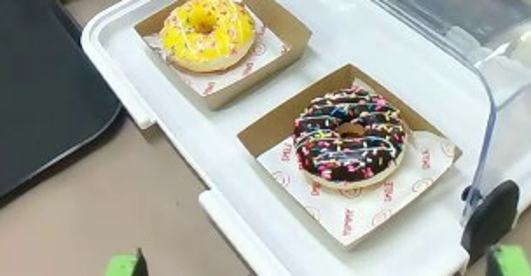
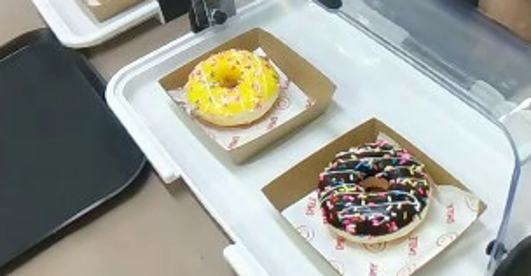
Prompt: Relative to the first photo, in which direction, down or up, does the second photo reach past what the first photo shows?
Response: up

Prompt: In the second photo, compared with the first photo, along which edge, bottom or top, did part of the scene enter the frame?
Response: top

